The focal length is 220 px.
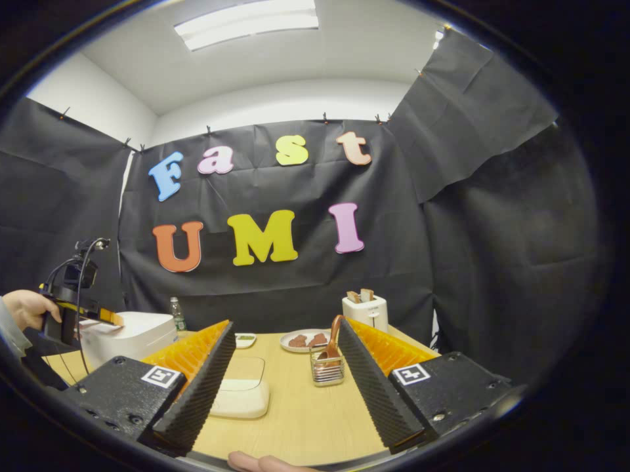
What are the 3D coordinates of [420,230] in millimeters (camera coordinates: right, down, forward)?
(629, -39, 1136)

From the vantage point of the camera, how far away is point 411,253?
1120 millimetres

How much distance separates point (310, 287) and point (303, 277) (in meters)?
0.073

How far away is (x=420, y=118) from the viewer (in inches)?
38.20

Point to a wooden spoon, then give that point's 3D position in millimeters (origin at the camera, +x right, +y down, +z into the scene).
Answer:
(331, 345), at (53, 314, 470)

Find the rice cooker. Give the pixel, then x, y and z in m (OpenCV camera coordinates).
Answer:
[125,338], at (-0.406, 0.264, 0.267)

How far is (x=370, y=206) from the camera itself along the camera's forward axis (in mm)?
1208

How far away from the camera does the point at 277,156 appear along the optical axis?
3.961ft

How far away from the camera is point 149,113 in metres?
1.353

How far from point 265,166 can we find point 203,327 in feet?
3.616

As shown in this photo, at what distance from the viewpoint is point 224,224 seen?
1.058 metres

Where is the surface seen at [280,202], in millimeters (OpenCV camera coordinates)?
(-187, -213, 1148)

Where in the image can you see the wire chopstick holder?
[327,370]

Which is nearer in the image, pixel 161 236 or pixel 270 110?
pixel 161 236

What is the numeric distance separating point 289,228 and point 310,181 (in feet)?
1.139

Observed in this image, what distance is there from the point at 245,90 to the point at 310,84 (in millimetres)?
655

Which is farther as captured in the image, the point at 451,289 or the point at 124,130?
the point at 124,130

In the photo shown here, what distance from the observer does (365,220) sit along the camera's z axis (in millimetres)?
1191

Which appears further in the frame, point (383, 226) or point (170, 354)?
point (383, 226)

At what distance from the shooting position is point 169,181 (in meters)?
1.004
